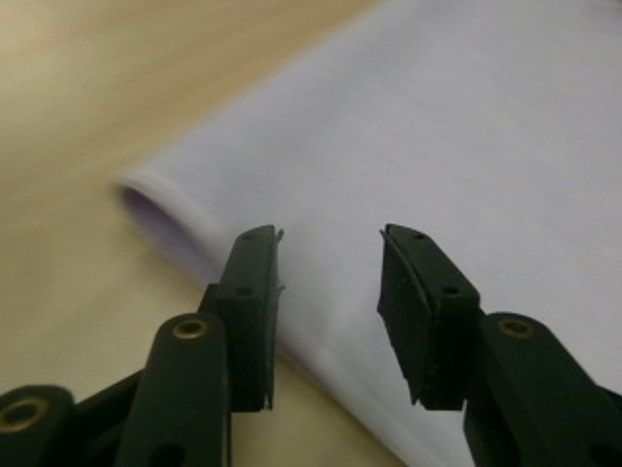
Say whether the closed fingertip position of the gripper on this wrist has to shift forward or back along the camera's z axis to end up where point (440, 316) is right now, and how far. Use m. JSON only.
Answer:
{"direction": "back", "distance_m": 0.041}

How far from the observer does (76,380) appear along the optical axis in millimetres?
109

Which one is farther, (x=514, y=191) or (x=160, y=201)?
(x=514, y=191)

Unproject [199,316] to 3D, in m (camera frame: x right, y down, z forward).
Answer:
(-0.019, 0.014, 0.071)

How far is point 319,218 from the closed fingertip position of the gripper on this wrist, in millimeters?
46

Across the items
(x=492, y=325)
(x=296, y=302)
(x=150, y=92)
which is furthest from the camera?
(x=150, y=92)

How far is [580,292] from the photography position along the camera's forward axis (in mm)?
173

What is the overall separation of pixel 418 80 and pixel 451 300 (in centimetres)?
16.9

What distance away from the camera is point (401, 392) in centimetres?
13.0

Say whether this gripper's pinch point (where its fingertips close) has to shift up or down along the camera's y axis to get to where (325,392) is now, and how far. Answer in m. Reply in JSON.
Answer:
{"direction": "down", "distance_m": 0.041}

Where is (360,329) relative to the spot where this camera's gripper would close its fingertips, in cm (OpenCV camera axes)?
(1.2, 2.5, 2.7)

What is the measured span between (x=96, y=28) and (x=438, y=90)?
0.162m

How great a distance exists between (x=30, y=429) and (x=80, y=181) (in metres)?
0.106

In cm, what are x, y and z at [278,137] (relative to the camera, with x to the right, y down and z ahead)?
(-1.3, -3.9, 17.2)

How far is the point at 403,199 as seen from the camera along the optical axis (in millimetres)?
172

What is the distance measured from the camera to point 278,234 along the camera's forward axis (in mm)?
144

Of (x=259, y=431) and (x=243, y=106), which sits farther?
(x=243, y=106)

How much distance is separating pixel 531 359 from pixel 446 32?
0.229m

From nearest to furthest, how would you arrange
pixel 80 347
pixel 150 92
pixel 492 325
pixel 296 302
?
1. pixel 492 325
2. pixel 80 347
3. pixel 296 302
4. pixel 150 92

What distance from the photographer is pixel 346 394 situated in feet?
0.421

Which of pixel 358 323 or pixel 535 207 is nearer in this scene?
pixel 358 323

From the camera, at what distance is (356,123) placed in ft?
0.612

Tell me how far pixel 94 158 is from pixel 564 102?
24.2 centimetres

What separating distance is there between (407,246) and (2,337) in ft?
0.356

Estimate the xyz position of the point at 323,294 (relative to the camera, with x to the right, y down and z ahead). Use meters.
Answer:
(0.004, 0.021, 0.143)

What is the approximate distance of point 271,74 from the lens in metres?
0.189

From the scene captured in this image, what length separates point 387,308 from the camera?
95mm
